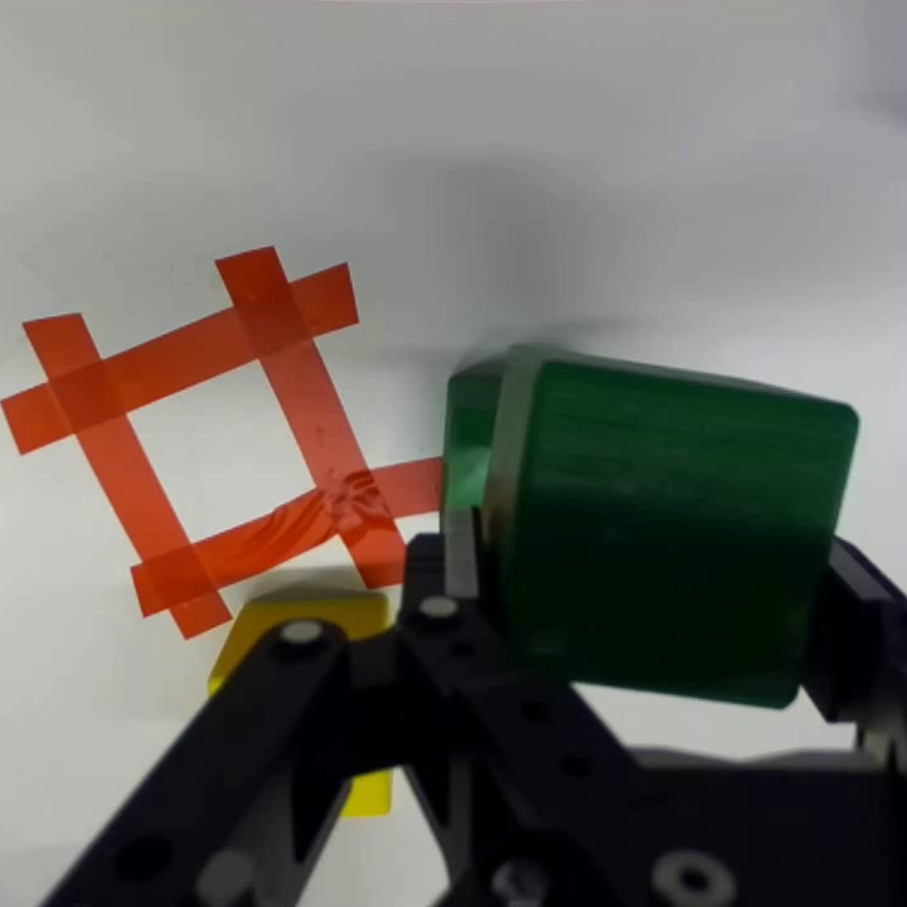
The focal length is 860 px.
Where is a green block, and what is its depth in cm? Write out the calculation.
Position in the image: (668, 541)
Edges: (633, 688), (684, 372)
Apparent size = sqrt((684 - 633)^2 + (688 - 372)^2) = 320 px
True size: about 5.2 cm
Depth = focal length * true size / apparent size = 860 * 5.2 / 320 = 14.0 cm
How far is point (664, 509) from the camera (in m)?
0.14
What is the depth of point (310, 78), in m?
0.25
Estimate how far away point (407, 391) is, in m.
0.27
